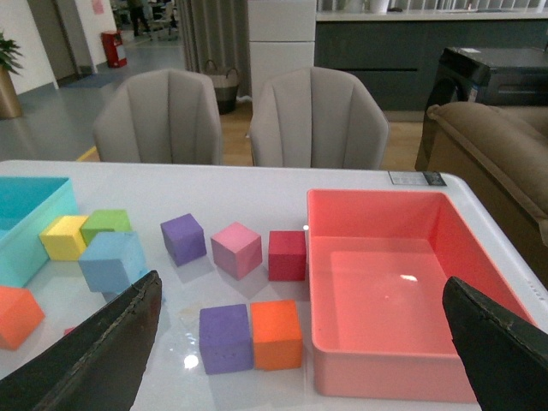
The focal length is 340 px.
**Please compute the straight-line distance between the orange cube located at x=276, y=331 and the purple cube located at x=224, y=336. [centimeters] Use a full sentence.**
The distance of the orange cube located at x=276, y=331 from the purple cube located at x=224, y=336 is about 6.2cm.

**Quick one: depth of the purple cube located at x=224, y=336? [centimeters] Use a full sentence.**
From where the picture was taken, the purple cube located at x=224, y=336 is about 40.5cm away.

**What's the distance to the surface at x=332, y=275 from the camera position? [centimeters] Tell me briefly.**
The surface at x=332, y=275 sits 57.2cm from the camera.

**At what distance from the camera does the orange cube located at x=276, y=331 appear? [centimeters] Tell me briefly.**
The depth of the orange cube located at x=276, y=331 is 41.0cm.

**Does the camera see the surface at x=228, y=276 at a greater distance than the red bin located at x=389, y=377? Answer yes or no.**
yes

